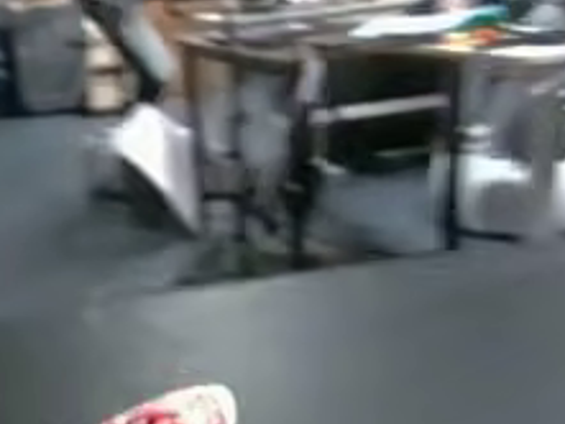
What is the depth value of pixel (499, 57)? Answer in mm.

1726 millimeters

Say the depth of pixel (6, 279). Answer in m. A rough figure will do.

3.01 meters

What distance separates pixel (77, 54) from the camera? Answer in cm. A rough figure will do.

609 centimeters

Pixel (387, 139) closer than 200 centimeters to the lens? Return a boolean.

false

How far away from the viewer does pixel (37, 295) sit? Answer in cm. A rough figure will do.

282 centimeters

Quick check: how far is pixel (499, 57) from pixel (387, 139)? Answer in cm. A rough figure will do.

256 centimeters

